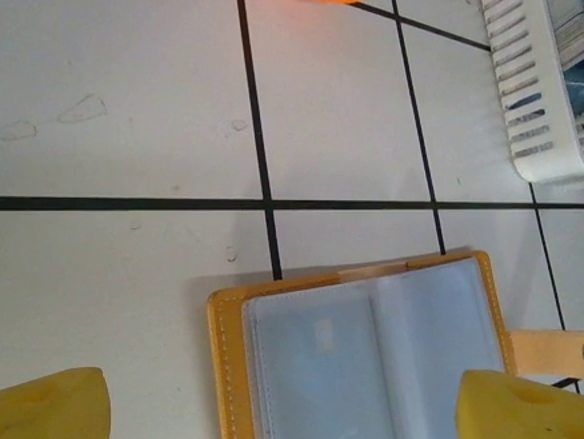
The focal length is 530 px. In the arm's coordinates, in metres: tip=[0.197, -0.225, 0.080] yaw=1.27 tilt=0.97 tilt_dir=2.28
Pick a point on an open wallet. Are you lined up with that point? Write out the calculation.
Open wallet: pixel (370, 375)
Spot straight below the gripper: (122, 387)
Error right in the image ≈ 0.089 m
Error up in the image ≈ 0.003 m
Image right, in the arm's axes = (cos(yaw), sin(yaw)) = (cos(1.27), sin(1.27)) = (0.296, 0.955)
Image up, in the arm's axes = (-sin(yaw), cos(yaw)) = (-0.955, 0.296)
Move = error right × image right + error up × image up = 0.089 × (0.296, 0.955) + 0.003 × (-0.955, 0.296) = (0.023, 0.086) m
New position = tip + move = (0.197, -0.225) + (0.023, 0.086) = (0.220, -0.139) m
Length of the move = √(0.023² + 0.086²) = 0.089 m
Lined up (within 0.02 m)? 0.089 ≥ 0.02, so no
